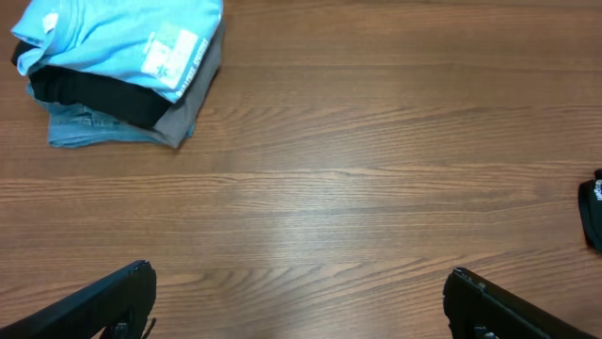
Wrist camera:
Camera-to-pixel (522, 265) range?
A) 94.7 cm B) 53.4 cm C) 167.9 cm
Answer: B
Compare the paler blue fabric seen at (80, 130) with pixel (420, 25): which one is closer to the camera?
A) the paler blue fabric seen at (80, 130) B) pixel (420, 25)
Answer: A
Which is the more faraway one, the black garment seen at (95, 89) or pixel (374, 19)?
A) pixel (374, 19) B) the black garment seen at (95, 89)
Answer: A
Please report the distance between the lens and pixel (356, 253).
A) 80.2 cm B) 50.9 cm C) 32.3 cm
Answer: B
From the black garment seen at (95, 89), how far is pixel (420, 25)?
A) 127.6 cm B) 62.4 cm
Answer: B
Camera distance of pixel (277, 288)?
A) 75.6 cm B) 48.1 cm
Answer: B
From this vantage point, how far off is pixel (346, 149)?
A) 55.7 cm B) 30.1 cm
Answer: A
